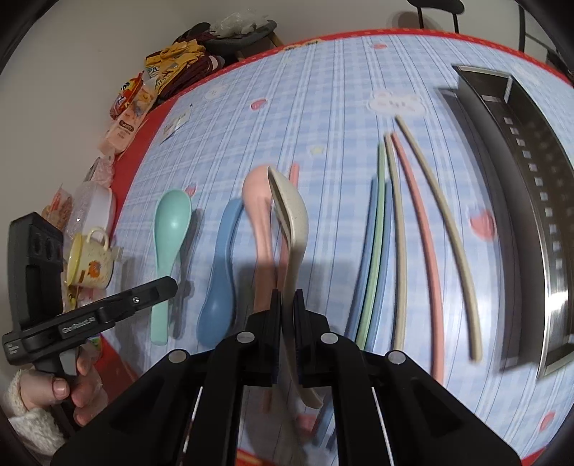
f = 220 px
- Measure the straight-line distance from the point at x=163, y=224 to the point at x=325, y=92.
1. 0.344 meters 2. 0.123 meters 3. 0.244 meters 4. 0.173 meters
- 3
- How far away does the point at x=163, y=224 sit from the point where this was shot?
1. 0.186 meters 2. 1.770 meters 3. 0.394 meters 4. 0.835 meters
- 1
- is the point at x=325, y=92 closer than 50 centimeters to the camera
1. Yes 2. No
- 1
